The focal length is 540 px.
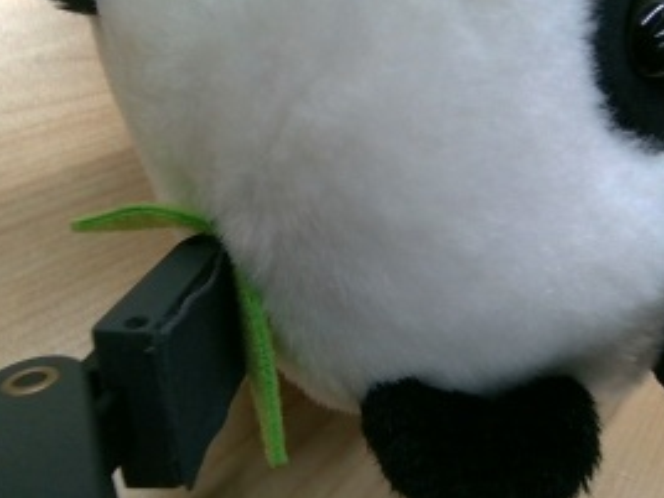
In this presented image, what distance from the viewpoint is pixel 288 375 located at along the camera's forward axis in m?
0.09

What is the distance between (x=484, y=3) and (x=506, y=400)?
5.1cm

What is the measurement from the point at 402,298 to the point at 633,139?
3.9 cm

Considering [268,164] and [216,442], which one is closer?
[268,164]

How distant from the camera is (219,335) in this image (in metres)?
0.08

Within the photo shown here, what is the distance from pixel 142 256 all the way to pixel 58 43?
7.4cm

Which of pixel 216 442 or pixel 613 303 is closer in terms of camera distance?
pixel 613 303

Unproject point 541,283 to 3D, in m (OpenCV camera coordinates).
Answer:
(0.030, 0.005, 0.073)

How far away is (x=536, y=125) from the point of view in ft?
0.22

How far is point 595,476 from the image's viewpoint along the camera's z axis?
127 millimetres

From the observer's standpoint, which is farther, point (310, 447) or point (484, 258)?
point (310, 447)

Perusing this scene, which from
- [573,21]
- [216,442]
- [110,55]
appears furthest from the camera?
[216,442]

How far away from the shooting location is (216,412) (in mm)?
81

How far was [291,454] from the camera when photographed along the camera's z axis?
0.12 meters

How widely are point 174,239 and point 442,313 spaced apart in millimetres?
82

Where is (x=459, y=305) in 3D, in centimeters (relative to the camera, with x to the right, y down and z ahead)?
(1.8, 0.8, 7.5)

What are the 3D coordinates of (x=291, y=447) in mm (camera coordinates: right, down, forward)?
(-8, 42, 116)

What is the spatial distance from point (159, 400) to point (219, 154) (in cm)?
3.4

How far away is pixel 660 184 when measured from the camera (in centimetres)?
7.3

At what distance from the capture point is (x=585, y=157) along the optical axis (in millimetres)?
70

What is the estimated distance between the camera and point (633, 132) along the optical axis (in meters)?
0.07

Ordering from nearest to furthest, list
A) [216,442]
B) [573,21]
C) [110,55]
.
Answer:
[573,21] → [110,55] → [216,442]

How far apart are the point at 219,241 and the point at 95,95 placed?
0.09 meters
